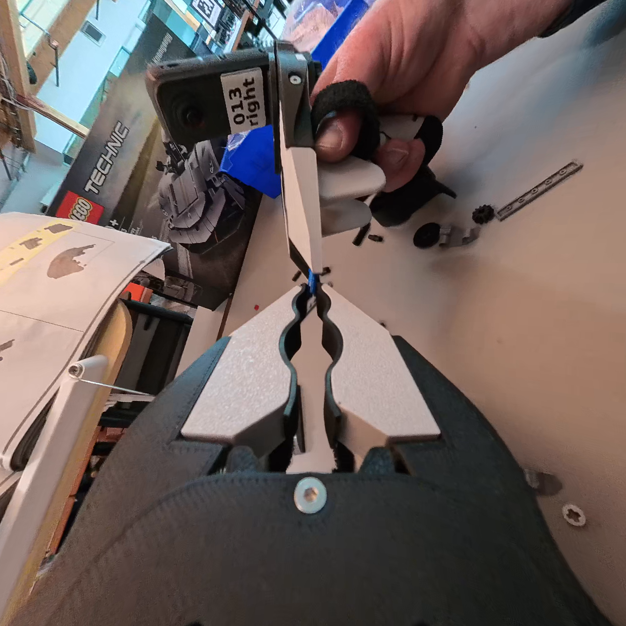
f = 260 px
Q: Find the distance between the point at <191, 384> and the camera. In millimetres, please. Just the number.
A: 76
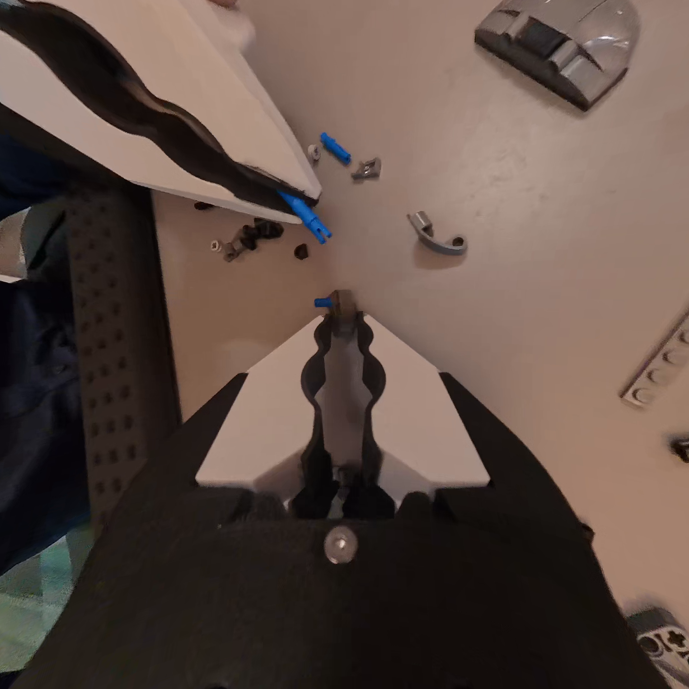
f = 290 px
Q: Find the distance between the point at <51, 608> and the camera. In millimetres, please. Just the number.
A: 1660
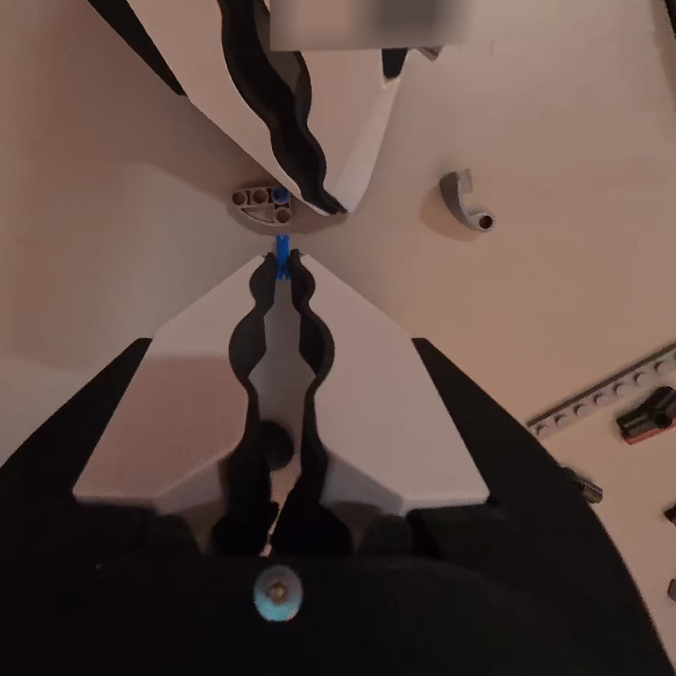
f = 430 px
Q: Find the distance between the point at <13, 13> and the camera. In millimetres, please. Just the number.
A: 135
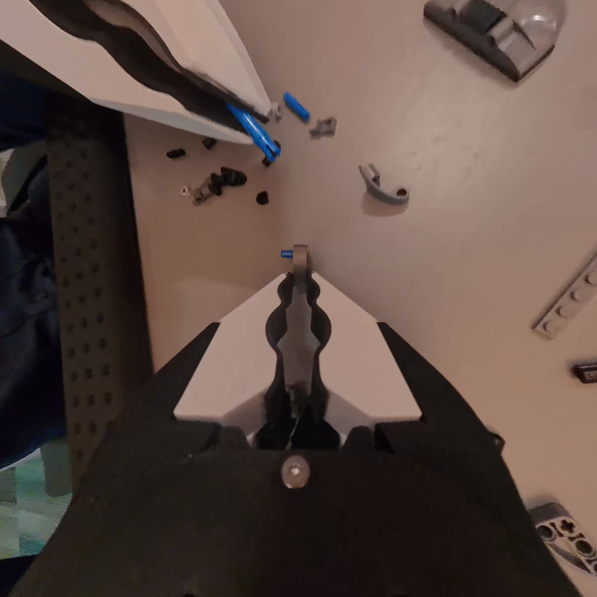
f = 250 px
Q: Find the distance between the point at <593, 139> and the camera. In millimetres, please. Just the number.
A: 106
